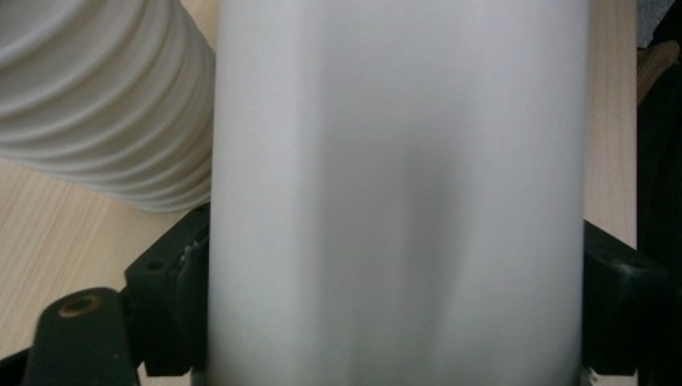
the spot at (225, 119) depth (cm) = 6
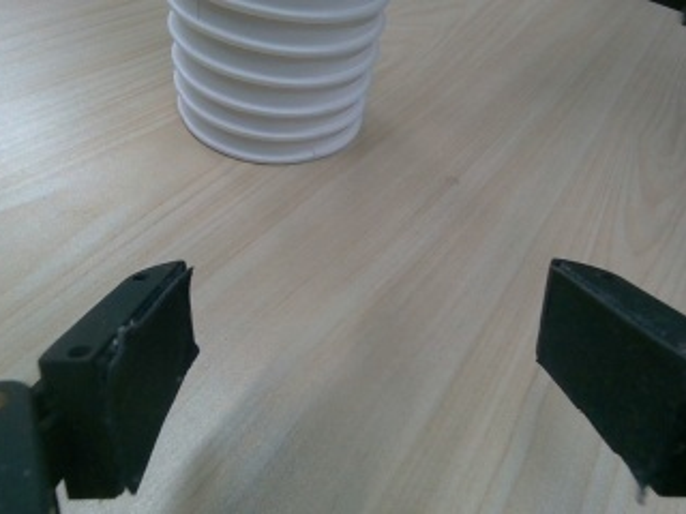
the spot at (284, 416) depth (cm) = 13
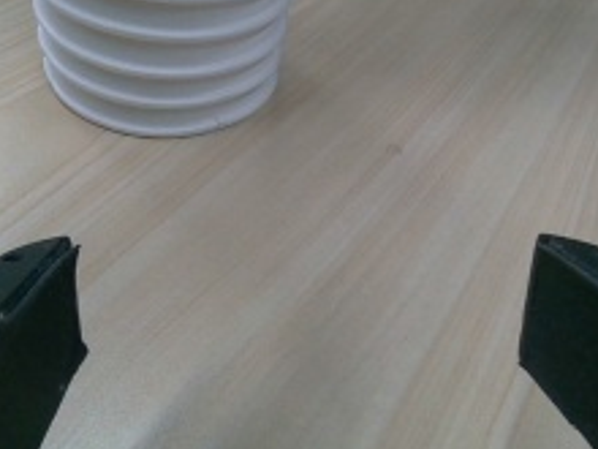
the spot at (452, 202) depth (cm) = 20
